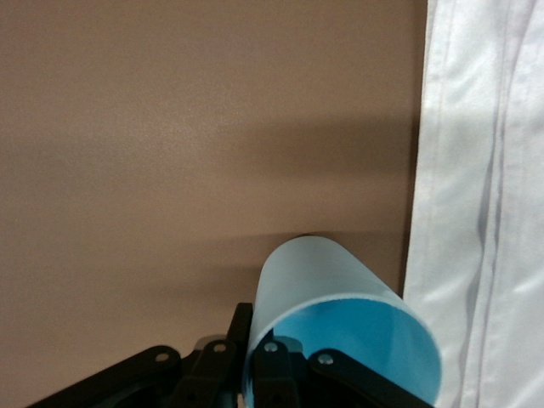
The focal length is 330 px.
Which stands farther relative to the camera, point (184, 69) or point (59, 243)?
point (59, 243)

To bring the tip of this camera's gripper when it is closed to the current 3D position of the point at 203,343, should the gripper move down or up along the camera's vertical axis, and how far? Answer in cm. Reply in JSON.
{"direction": "down", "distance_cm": 2.5}

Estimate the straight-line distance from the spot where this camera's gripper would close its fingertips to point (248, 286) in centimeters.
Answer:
4.3

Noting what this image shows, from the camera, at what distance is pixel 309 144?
18.6cm

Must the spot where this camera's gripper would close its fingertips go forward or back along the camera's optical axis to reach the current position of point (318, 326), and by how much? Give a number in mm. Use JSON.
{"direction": "forward", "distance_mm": 37}

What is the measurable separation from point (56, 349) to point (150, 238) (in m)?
0.106

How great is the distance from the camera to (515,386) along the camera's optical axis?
0.206m

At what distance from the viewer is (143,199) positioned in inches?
7.75

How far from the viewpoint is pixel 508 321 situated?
0.650ft

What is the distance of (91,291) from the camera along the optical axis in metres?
0.210

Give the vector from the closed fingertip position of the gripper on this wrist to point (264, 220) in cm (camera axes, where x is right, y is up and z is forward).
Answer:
(0.4, 5.5, 3.2)

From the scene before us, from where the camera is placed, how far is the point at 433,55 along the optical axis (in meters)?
0.172

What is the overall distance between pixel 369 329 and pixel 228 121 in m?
0.140

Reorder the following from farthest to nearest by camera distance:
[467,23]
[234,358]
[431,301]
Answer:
[431,301] → [467,23] → [234,358]

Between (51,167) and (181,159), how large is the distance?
8.0cm

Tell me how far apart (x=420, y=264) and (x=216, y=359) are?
137mm

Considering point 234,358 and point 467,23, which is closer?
point 234,358

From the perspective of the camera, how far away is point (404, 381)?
14.6 centimetres

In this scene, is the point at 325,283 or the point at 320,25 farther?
the point at 320,25

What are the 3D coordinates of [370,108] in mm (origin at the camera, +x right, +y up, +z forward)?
(53, 55, 181)

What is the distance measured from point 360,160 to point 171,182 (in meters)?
0.111

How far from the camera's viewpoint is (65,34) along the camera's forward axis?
0.181m

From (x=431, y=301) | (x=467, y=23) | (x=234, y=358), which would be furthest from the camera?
(x=431, y=301)

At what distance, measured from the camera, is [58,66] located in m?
0.185

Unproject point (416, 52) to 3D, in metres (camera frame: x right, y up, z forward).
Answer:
(0.076, 0.083, 0.174)

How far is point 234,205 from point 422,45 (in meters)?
0.135

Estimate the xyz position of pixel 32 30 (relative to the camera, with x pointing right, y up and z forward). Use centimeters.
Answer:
(-13.4, 9.8, 18.2)
